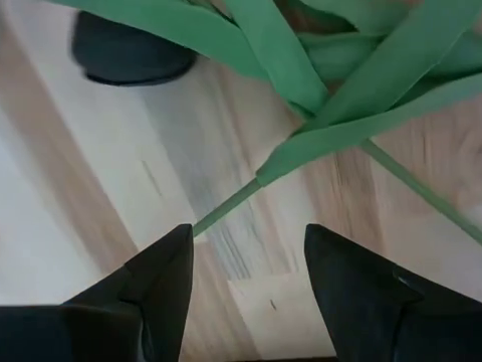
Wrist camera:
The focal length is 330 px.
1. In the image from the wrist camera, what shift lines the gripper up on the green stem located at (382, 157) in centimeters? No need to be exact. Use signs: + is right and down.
(+6, -2)
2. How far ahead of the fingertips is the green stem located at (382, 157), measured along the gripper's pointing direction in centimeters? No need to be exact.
4
